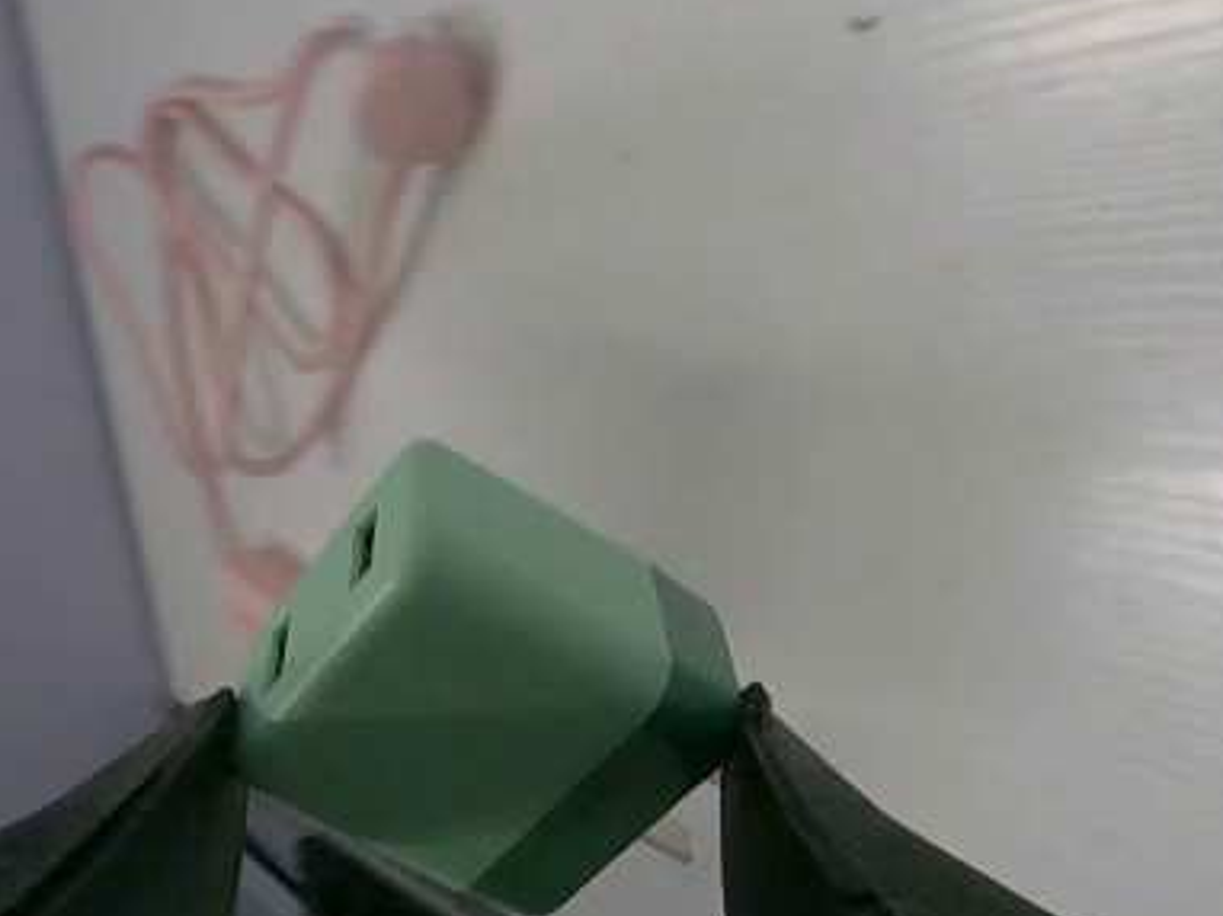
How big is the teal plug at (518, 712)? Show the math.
Physical span ≈ 5.0 cm
Edge pixels: (299, 585), (673, 802)
Span in the image = √((673 − 299)² + (802 − 585)²) = 432 px
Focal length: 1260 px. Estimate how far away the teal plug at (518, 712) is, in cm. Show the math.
Distance from the camera = focal length × physical span ÷ span in the image = 1260 × 5.0 ÷ 432 = 14.6 cm
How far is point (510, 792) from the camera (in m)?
0.146
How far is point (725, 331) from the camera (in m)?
0.312
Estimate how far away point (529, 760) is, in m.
0.143
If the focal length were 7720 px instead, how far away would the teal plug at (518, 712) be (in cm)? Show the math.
Distance from the camera = focal length × physical span ÷ span in the image = 7720 × 5.0 ÷ 432 = 89.4 cm
